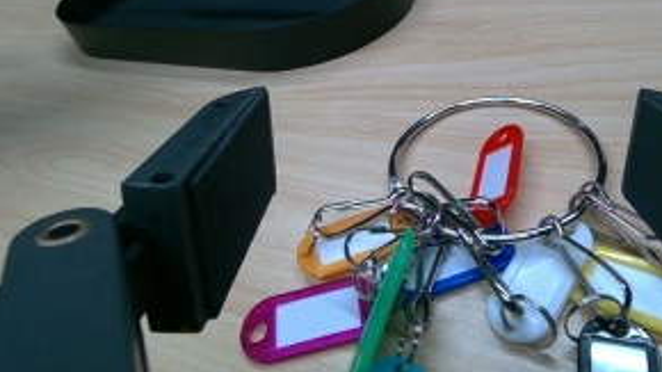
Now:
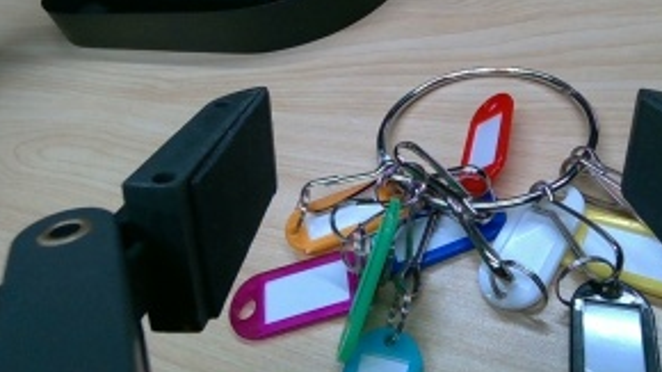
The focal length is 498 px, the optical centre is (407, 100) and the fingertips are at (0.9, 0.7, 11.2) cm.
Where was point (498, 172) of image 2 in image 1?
[509, 204]
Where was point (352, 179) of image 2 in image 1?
[365, 204]
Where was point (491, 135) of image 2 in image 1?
[502, 166]
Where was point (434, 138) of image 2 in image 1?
[445, 166]
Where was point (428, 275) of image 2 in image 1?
[437, 304]
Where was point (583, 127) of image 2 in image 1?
[592, 161]
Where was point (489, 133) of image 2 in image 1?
[499, 164]
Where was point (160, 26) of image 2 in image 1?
[175, 41]
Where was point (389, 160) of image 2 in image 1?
[401, 188]
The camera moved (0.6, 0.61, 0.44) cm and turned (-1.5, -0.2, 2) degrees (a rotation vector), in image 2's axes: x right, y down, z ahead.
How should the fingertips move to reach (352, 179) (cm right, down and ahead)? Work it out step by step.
Same point in image 1: (365, 204)
Lens distortion: small
Without the rotation = (365, 204) rotated by (1.5, 0.2, -2) degrees = (370, 192)
Parallax in x = 370 - 352 = 18 px
Pixels from centre = 370 - 407 = -37 px
Depth = (focal length * move right - pixels from centre * move ahead) / parallax = (498 * 0.6 - (-37) * 0.44) / 18 = (298.8 - (-16.28)) / 18 = 315.08 / 18 = 17.5 cm
Right of the camera = (x - centre x) * depth / focal length = (352 - 407) * 17.5 / 498 = -1.9 cm
Down from the camera = (y - centre y) * depth / focal length = (179 - 100) * 17.5 / 498 = 2.8 cm
From the fingertips = (right, down, depth) - fingertips = (-1.9, 2.8, 17.5) - (0.9, 0.7, 11.2) = (-2.8, 2.1, 6.3) cm
Between the fingers? no
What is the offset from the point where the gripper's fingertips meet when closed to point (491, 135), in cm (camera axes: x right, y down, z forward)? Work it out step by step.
Same point in image 1: (502, 166)
Lens distortion: small, but the parallax is too slight for a reliable depth
Depth ~ 18.8 cm
Right of the camera = (x - centre x) * depth / focal length = (491 - 407) * 18.8 / 498 = 3.2 cm
Down from the camera = (y - centre y) * depth / focal length = (135 - 100) * 18.8 / 498 = 1.3 cm
From the fingertips = (right, down, depth) - fingertips = (3.2, 1.3, 18.8) - (0.9, 0.7, 11.2) = (2.3, 0.6, 7.6) cm
Between the fingers? no
